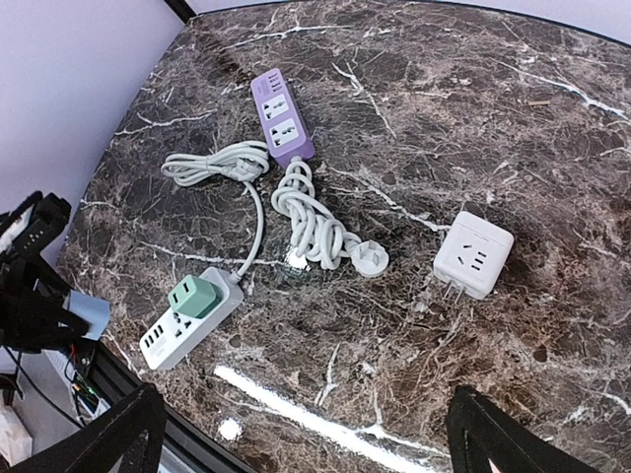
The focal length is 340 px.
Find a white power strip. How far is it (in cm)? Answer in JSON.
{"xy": [175, 334], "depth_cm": 37.8}
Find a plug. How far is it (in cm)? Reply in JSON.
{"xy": [469, 260], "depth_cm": 26.0}
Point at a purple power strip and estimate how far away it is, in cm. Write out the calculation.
Location: (288, 138)
Edge pixels: (262, 126), (298, 111)
Span in the image = sqrt((298 - 262)^2 + (126 - 111)^2) = 39 px
Physical span ≈ 5.0 cm
Depth = focal length * physical span / span in the image = 340 * 5.0 / 39 = 43.6 cm
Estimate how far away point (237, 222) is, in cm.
42.9
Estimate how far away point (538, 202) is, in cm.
29.9
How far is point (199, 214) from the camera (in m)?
0.46
